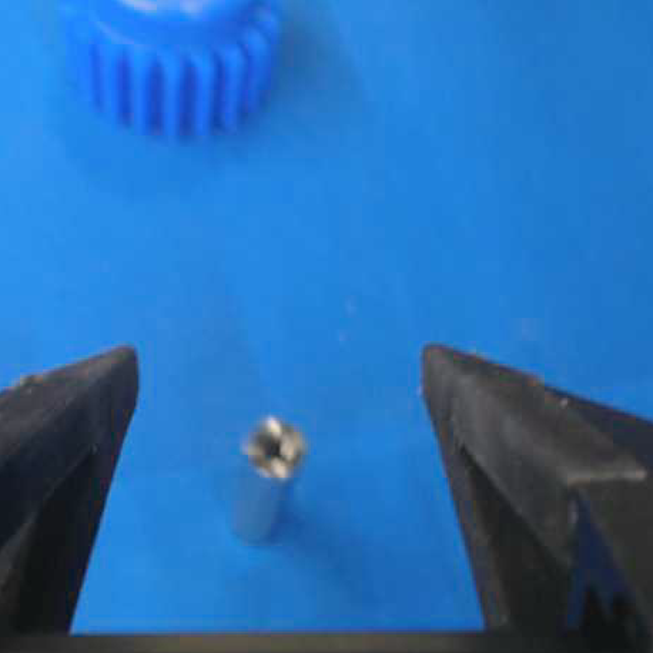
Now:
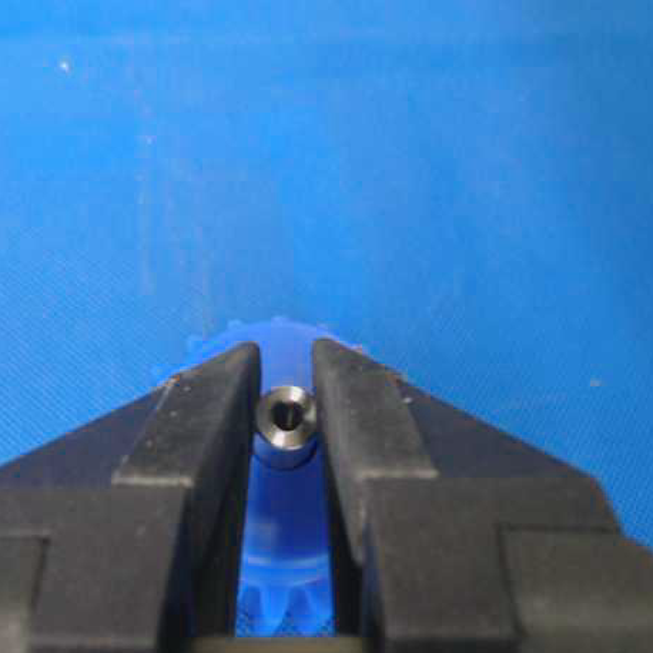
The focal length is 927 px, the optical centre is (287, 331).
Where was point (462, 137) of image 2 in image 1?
out of view
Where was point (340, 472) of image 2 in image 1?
on the gripper
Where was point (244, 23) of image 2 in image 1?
out of view
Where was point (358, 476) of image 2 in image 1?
on the gripper
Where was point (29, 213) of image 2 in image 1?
out of view
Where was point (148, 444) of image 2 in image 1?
on the gripper
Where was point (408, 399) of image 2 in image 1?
on the gripper
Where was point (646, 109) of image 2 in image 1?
out of view
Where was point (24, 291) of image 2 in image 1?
out of view
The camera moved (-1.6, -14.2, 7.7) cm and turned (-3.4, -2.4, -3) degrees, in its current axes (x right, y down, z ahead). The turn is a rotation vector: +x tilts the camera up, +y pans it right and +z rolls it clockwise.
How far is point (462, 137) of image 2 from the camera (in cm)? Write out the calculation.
Same point in image 1: out of view, so can't triangulate
Depth by eye ≈ 26.0 cm
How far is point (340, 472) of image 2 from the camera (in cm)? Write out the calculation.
Same point in image 1: it moves with the camera, so can't triangulate
Depth by eye ≈ 11.3 cm
